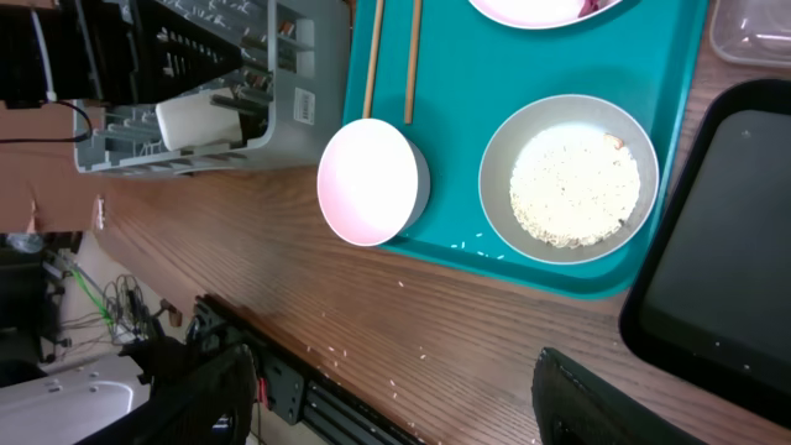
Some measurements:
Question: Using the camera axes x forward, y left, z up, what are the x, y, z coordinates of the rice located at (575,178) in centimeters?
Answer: [30.9, -14.2, 3.3]

